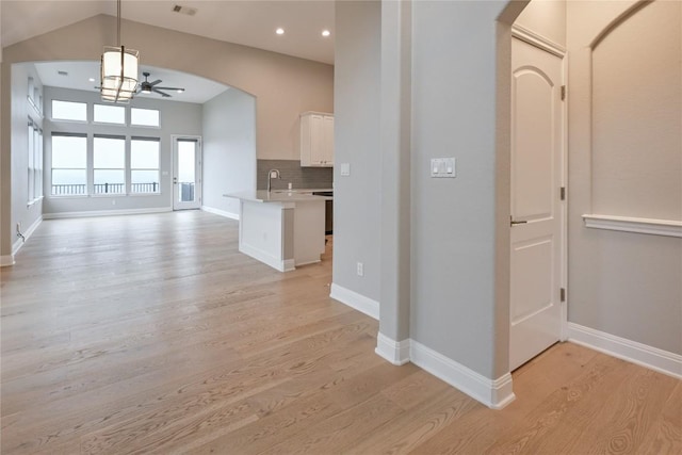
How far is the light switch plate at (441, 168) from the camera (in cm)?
217.4
